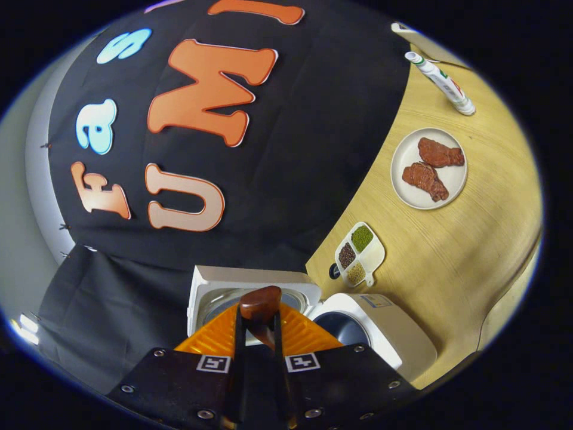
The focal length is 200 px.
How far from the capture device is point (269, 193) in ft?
2.20

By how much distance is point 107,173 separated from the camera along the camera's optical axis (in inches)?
19.12

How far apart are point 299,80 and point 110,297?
1228 mm

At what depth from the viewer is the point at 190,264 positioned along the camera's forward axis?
0.84m

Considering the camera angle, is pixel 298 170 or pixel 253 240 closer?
pixel 298 170

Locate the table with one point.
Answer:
(444, 257)

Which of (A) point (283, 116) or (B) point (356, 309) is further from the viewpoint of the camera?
(A) point (283, 116)

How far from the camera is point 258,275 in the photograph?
248mm

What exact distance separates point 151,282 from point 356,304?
2.997ft

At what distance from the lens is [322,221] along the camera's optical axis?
79.3 centimetres

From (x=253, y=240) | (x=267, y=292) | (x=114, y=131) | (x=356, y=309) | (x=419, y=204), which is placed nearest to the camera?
(x=267, y=292)

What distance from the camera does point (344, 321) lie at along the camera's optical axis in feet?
0.98

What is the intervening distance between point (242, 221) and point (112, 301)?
30.26 inches

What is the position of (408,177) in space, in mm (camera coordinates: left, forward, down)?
(-304, 395, -103)

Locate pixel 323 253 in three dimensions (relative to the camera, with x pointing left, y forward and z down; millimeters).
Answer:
(-148, 725, 167)

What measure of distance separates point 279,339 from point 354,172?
67.0 cm

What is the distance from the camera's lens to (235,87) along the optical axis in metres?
0.41

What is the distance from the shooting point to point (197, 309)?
222mm
